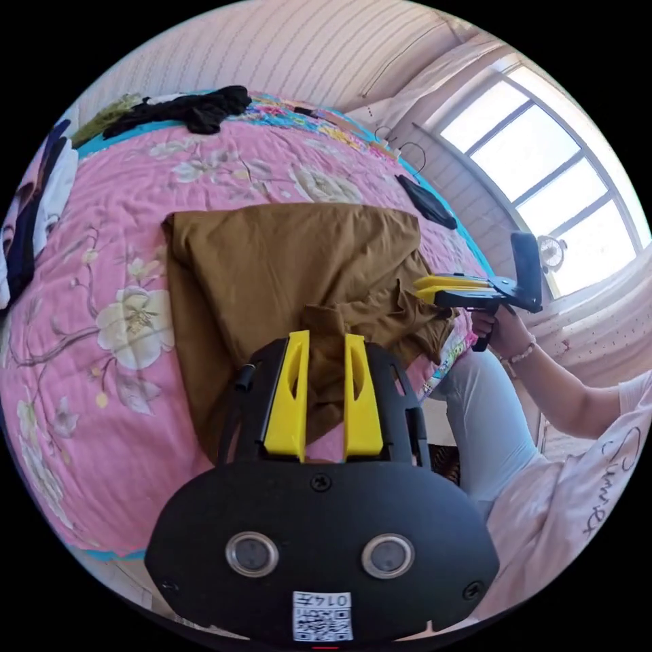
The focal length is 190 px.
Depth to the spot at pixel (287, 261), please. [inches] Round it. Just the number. 9
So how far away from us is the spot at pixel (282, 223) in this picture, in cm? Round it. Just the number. 23
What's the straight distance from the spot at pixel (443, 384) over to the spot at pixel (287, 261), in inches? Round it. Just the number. 22
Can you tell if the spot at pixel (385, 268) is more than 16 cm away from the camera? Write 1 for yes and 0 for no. 1
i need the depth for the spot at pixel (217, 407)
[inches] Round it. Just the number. 6
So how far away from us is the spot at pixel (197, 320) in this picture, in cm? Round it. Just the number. 16
